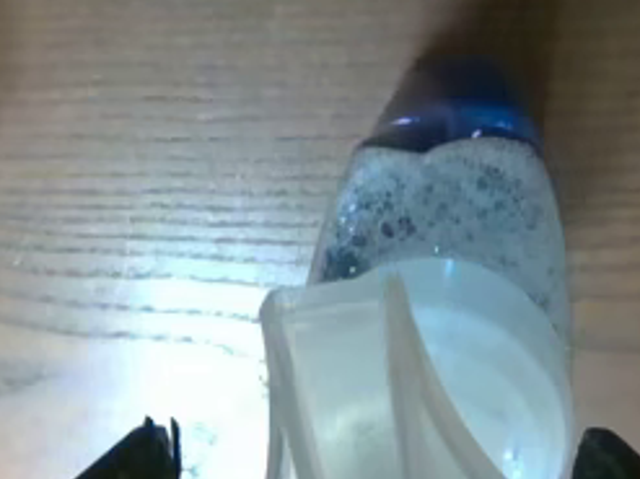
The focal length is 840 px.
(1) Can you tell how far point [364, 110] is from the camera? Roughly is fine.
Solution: 23 cm.
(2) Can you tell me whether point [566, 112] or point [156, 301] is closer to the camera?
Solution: Point [566, 112].
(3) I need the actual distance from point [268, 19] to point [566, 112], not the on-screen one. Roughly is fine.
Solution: 9 cm.
